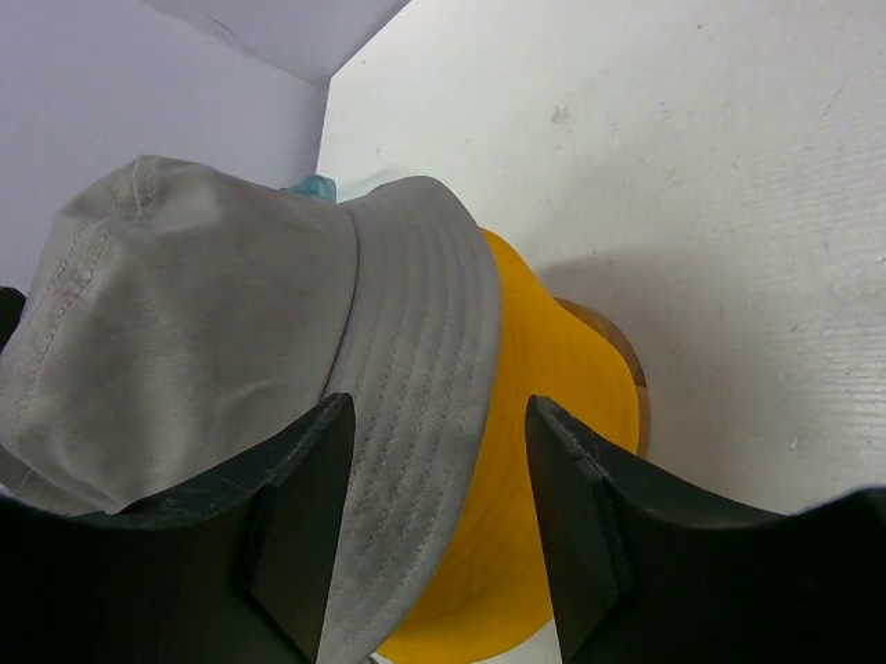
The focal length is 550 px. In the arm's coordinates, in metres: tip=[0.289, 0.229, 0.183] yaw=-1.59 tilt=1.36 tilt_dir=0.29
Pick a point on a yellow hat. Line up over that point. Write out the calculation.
Yellow hat: at (485, 602)
Where the gripper would land: (759, 446)
Error right in the picture ≈ -0.059 m
Error up in the picture ≈ -0.062 m
Picture right, in the arm's axes = (cos(yaw), sin(yaw)) = (cos(-1.59), sin(-1.59)) = (-0.019, -1.000)
Picture up, in the arm's axes = (-sin(yaw), cos(yaw)) = (1.000, -0.019)
Move = error right * picture right + error up * picture up = -0.059 * (-0.019, -1.000) + (-0.062) * (1.000, -0.019) = (-0.061, 0.060) m
Goal = tip + move = (0.289, 0.229) + (-0.061, 0.060) = (0.228, 0.289) m
Distance to move = sqrt((-0.061)^2 + 0.060^2) = 0.086 m
Lined up already (within 0.02 m)? 0.086 >= 0.02, so no
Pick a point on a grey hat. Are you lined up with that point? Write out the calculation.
Grey hat: at (204, 300)
Where the gripper would land: (759, 446)
Error right in the picture ≈ -0.046 m
Error up in the picture ≈ 0.031 m
Picture right, in the arm's axes = (cos(yaw), sin(yaw)) = (cos(-1.59), sin(-1.59)) = (-0.019, -1.000)
Picture up, in the arm's axes = (-sin(yaw), cos(yaw)) = (1.000, -0.019)
Move = error right * picture right + error up * picture up = -0.046 * (-0.019, -1.000) + 0.031 * (1.000, -0.019) = (0.032, 0.045) m
Goal = tip + move = (0.289, 0.229) + (0.032, 0.045) = (0.321, 0.274) m
Distance to move = sqrt(0.032^2 + 0.045^2) = 0.055 m
Lined up (within 0.02 m)? 0.055 >= 0.02, so no
